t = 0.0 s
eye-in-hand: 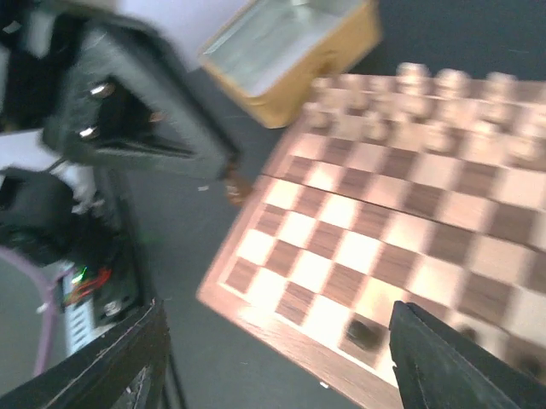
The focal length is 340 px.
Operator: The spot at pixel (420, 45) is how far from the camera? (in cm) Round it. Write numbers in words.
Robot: Thirty-seven centimetres.
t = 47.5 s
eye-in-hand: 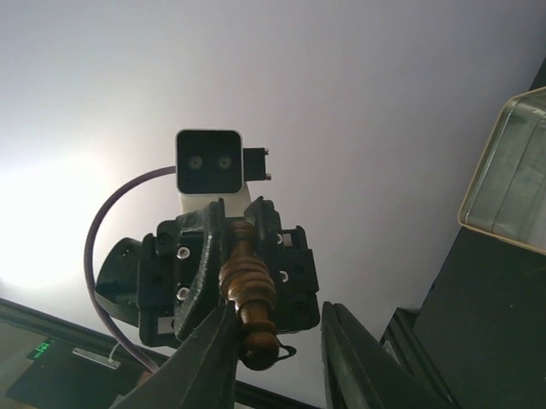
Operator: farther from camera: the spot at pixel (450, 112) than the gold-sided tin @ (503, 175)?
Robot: Yep.
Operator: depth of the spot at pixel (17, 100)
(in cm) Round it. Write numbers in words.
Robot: Sixty-three centimetres.
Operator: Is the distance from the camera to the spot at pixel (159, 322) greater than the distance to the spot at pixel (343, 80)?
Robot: Nope.
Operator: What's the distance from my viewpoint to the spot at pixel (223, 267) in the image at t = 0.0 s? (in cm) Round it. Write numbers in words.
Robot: Thirty-three centimetres.
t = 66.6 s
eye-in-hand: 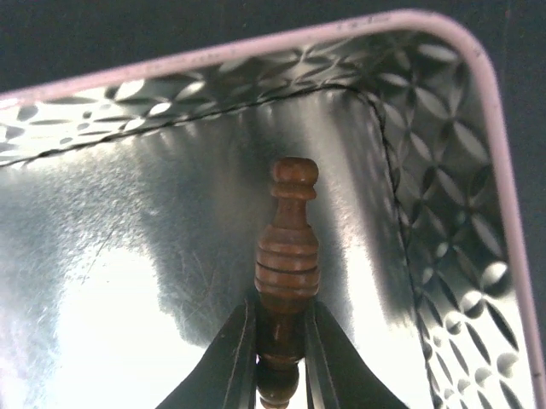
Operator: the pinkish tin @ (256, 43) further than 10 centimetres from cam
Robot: Nope.
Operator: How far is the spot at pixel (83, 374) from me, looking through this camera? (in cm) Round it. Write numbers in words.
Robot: Ten centimetres.
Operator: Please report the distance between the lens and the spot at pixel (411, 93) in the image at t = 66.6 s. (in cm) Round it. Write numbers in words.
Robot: Seven centimetres.
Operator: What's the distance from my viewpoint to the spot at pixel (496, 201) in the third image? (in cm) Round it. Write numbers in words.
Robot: Six centimetres.
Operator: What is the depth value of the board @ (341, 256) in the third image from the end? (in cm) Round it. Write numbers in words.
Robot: Twenty-eight centimetres.
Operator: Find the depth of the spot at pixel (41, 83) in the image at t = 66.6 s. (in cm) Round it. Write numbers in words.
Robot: Nine centimetres.
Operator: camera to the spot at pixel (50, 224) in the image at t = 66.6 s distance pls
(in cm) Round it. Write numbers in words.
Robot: Nine centimetres.
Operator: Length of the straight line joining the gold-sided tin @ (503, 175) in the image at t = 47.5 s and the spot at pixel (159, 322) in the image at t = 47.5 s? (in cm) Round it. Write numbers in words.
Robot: Forty-eight centimetres.
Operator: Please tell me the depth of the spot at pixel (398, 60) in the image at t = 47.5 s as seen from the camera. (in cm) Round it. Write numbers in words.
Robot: Fifty-seven centimetres.
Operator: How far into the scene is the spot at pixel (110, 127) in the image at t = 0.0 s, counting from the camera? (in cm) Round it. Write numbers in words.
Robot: Sixteen centimetres.
